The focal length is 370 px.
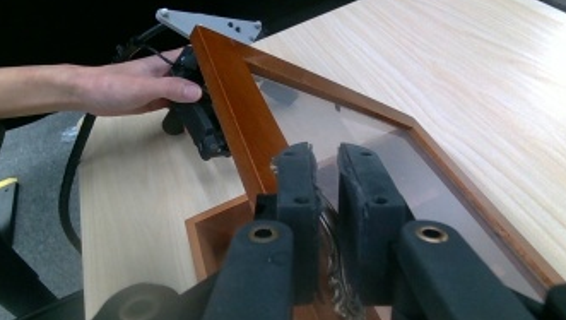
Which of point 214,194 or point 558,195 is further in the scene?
point 214,194

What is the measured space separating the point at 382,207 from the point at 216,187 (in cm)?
31.5

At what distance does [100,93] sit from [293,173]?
314 mm

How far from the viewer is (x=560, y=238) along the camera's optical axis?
0.277 meters

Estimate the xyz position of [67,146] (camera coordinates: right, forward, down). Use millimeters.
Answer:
(-886, 1544, -57)

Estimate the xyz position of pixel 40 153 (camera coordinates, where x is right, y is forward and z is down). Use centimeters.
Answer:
(-100.2, 154.9, -2.9)

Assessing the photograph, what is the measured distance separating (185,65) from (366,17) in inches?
11.62

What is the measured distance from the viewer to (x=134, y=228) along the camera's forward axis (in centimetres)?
36.5

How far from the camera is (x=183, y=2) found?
3.144ft

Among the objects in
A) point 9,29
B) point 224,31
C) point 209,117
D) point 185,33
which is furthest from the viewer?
point 9,29

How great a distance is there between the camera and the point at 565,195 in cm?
29.6

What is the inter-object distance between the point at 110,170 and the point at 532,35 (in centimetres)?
51.2

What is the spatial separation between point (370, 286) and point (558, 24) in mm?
496

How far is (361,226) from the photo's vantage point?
0.079 metres

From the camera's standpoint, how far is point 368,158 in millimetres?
98

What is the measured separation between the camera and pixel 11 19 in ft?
2.666

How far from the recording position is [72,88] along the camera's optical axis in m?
0.351

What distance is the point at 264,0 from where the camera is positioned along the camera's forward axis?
106.4cm

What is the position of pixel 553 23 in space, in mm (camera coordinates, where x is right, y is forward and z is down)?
(322, 428, -163)

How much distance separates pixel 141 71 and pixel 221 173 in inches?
4.98

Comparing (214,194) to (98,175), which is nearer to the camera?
(214,194)

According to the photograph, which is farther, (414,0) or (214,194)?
(414,0)

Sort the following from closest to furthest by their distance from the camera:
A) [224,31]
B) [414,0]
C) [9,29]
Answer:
[224,31], [414,0], [9,29]
